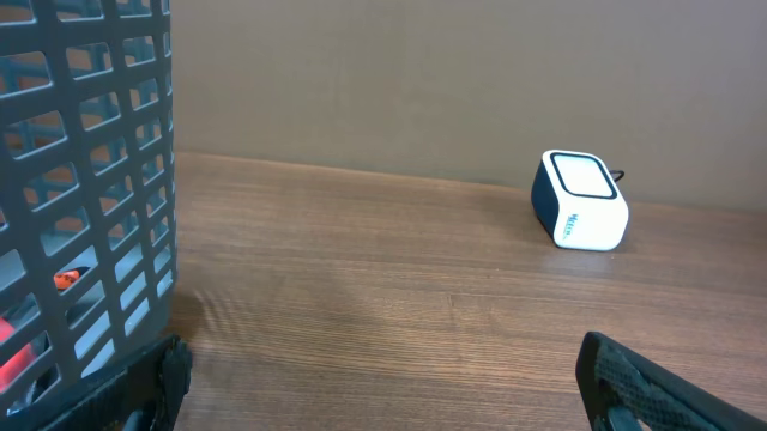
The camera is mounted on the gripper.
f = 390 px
Give the sideways, vertical and forward/back distances from the fingertips to the grey basket at (86, 97).

left 12.9 centimetres / up 4.5 centimetres / forward 10.2 centimetres

